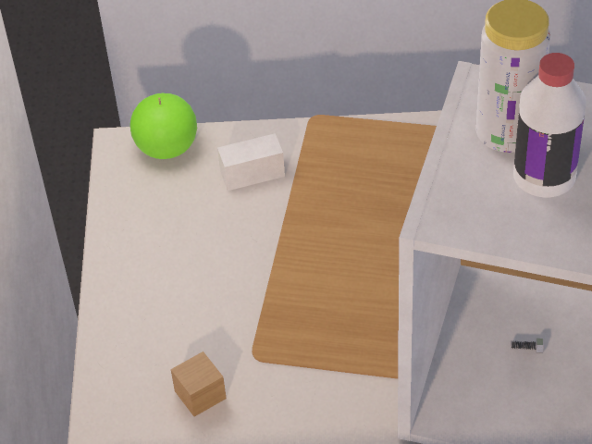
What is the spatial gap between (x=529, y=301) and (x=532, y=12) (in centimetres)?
46.7

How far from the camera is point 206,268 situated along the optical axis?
71.30 inches

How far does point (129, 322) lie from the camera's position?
176.3 cm

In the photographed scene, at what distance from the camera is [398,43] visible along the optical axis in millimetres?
2220

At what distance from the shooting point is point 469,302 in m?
1.739

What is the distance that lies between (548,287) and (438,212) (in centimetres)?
38.4

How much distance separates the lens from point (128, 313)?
5.815 feet

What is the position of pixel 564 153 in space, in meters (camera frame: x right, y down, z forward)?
(0.241, -0.062, 1.373)

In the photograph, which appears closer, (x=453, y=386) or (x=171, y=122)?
(x=453, y=386)

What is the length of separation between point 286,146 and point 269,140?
0.182 ft

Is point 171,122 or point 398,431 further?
point 171,122

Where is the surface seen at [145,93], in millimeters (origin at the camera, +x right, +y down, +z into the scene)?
(-224, -191, 2282)

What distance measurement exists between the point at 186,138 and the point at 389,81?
1.591ft

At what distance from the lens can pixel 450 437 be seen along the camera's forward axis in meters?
1.622

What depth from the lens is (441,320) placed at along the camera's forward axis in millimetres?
1705

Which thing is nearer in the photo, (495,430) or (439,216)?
(439,216)

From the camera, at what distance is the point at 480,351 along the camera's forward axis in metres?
1.694

